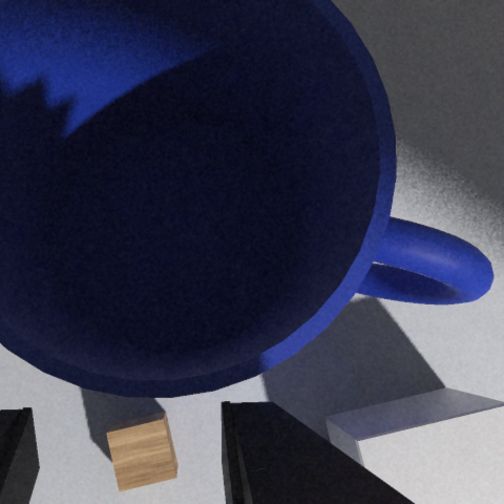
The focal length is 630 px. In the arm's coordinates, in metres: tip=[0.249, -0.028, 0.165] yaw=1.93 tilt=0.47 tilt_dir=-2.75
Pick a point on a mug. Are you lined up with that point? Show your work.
Mug: pixel (169, 187)
Where the gripper would land: (163, 378)
Error right in the image ≈ 0.003 m
Error up in the image ≈ 0.066 m
Image right, in the arm's axes = (cos(yaw), sin(yaw)) = (cos(1.93), sin(1.93)) = (-0.352, 0.936)
Image up, in the arm's axes = (-sin(yaw), cos(yaw)) = (-0.936, -0.352)
Move = error right · image right + error up · image up = 0.003 · (-0.352, 0.936) + 0.066 · (-0.936, -0.352) = (-0.063, -0.020) m
New position = tip + move = (0.249, -0.028) + (-0.063, -0.020) = (0.186, -0.048) m
Length of the move = √((-0.063)² + (-0.020)²) = 0.066 m
Lined up (within 0.02 m)? 0.066 ≥ 0.02, so no
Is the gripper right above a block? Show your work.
Block: pixel (142, 452)
Where the gripper would land: (163, 378)
Error right in the image ≈ -0.006 m
Error up in the image ≈ -0.020 m
Image right, in the arm's axes = (cos(yaw), sin(yaw)) = (cos(1.93), sin(1.93)) = (-0.352, 0.936)
Image up, in the arm's axes = (-sin(yaw), cos(yaw)) = (-0.936, -0.352)
Move = error right · image right + error up · image up = -0.006 · (-0.352, 0.936) + (-0.020) · (-0.936, -0.352) = (0.021, 0.001) m
New position = tip + move = (0.249, -0.028) + (0.021, 0.001) = (0.270, -0.027) m
Length of the move = √(0.021² + 0.001²) = 0.021 m
Lined up (within 0.02 m)? 0.021 ≥ 0.02, so no
